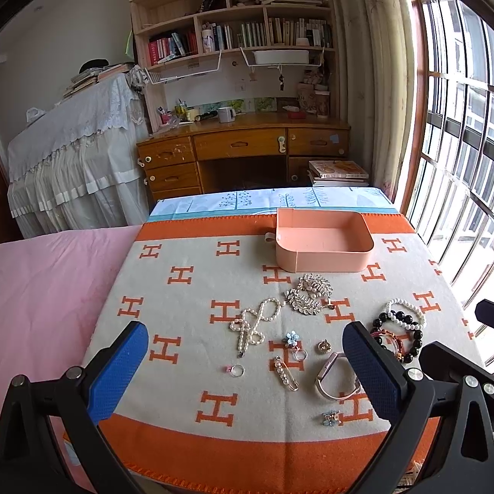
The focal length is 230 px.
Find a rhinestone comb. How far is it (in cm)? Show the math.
Location: (309, 295)
Opposite edges: (297, 283), (323, 306)
Span in the image = √((323 − 297)² + (306 − 283)²) = 35 px
Real span ≈ 5.6 cm
Depth = focal length × real span / span in the image = 230 × 5.6 / 35 = 36.8 cm
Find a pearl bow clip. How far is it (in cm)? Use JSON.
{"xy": [255, 330], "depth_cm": 32.5}
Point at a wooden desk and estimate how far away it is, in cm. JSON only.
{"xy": [245, 152], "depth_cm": 115.4}
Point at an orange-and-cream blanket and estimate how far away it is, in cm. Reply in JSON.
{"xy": [176, 380], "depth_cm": 27.6}
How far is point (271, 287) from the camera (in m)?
0.38
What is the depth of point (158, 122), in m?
1.33
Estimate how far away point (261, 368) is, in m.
0.28
